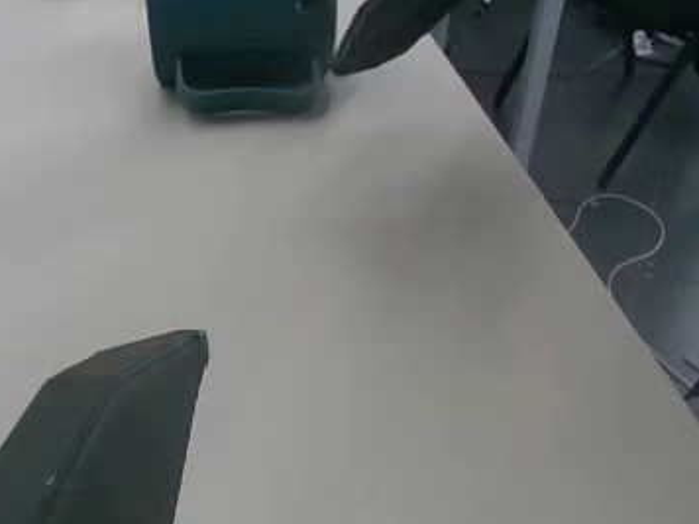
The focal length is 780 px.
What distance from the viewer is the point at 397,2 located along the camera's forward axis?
333 millimetres

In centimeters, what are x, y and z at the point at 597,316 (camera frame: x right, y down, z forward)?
(10.2, 2.3, 31.1)

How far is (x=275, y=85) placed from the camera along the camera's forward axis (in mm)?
447

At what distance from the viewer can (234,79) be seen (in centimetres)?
44.8

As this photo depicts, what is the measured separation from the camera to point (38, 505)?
0.062m

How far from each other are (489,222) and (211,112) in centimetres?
17.2

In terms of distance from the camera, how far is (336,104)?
0.452 metres

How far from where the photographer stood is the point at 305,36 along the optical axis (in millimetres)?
431

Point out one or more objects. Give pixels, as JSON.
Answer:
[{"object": "mug", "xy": [238, 18]}]

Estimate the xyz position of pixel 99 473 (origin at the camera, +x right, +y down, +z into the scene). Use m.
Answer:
(-0.022, 0.019, 0.070)

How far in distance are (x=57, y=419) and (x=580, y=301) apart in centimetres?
27.6

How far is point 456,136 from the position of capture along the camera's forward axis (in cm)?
42.8

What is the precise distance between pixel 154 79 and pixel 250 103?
0.075 m

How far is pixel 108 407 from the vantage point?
7.4 centimetres
